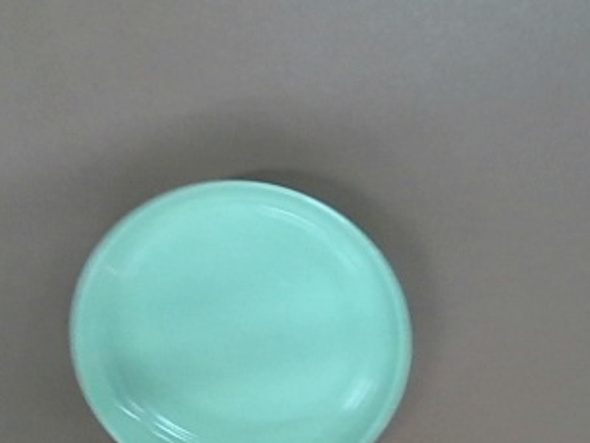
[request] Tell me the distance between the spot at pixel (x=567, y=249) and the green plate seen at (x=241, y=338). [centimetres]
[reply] Around 20.3 cm.
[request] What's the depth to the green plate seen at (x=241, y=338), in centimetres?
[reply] Depth: 45.7 cm.
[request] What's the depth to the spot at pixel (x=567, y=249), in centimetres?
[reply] The depth is 44.0 cm.
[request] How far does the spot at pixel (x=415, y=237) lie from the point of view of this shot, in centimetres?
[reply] I'd say 44.3 cm.
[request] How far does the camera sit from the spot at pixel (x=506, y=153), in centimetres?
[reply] Depth: 43.1 cm.
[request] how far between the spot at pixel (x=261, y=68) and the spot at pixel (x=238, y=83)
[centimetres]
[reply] About 1.6 cm apart.
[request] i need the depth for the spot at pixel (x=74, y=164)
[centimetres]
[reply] Around 44.3 cm.
